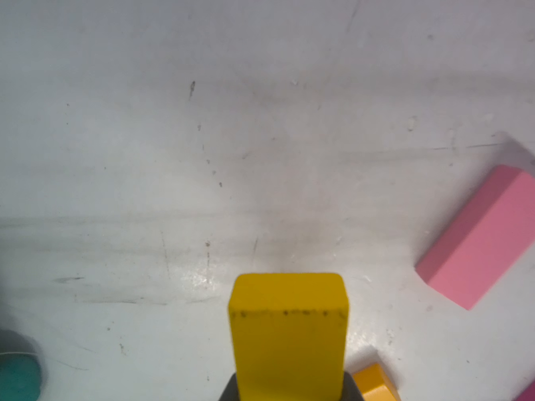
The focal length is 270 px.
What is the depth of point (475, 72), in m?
0.110
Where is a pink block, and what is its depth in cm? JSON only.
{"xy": [511, 210], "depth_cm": 11.6}
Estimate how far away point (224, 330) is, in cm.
15.6
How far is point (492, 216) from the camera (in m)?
0.117
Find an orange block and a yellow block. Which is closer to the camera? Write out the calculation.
Orange block: at (372, 381), depth ~ 15.5 cm
Yellow block: at (287, 311), depth ~ 6.8 cm
Comparison: 6.8 < 15.5
Closer to the camera: yellow block
